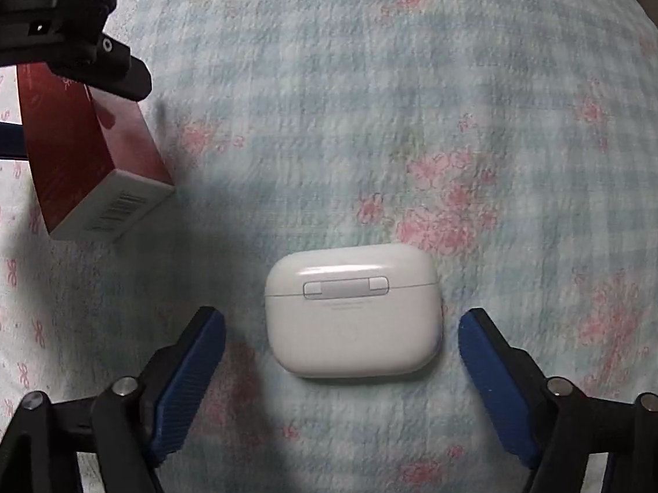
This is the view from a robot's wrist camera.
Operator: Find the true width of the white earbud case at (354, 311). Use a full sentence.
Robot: The estimated width of the white earbud case at (354, 311) is 58 mm.
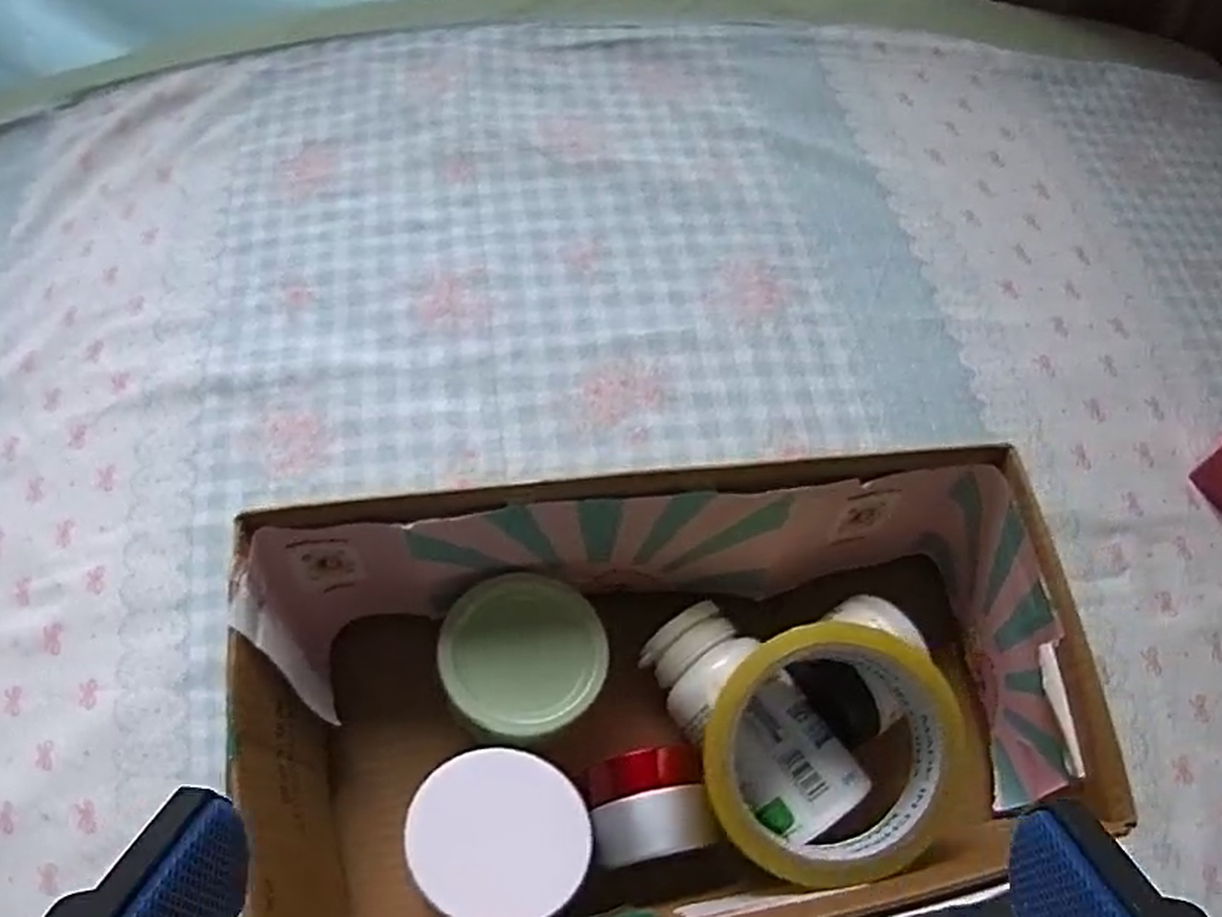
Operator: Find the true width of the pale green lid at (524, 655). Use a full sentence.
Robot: The estimated width of the pale green lid at (524, 655) is 70 mm.
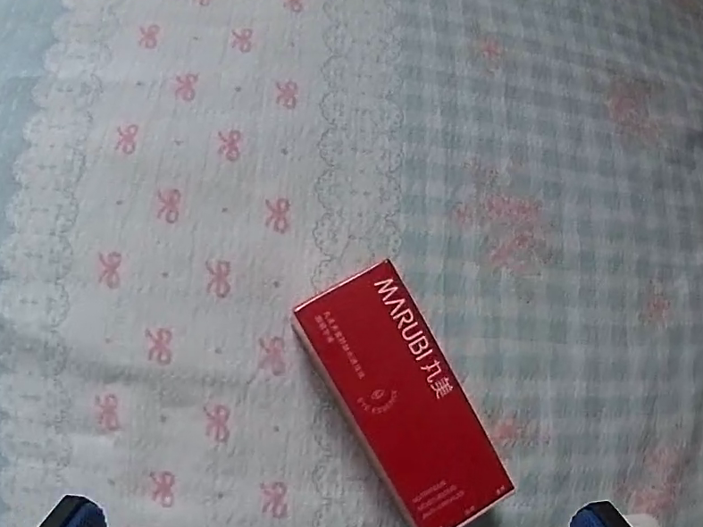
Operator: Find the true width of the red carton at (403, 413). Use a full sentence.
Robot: The estimated width of the red carton at (403, 413) is 42 mm.
